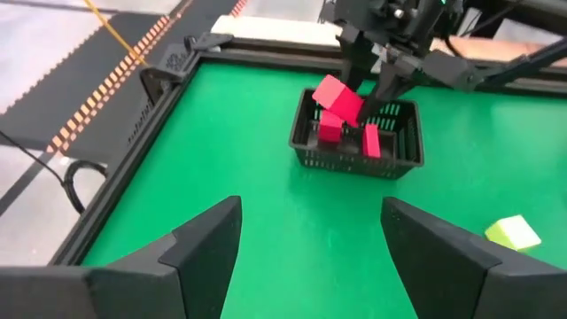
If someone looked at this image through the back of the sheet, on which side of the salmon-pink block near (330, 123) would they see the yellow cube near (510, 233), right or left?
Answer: left
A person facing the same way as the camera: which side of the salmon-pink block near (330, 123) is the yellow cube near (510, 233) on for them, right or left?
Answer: right
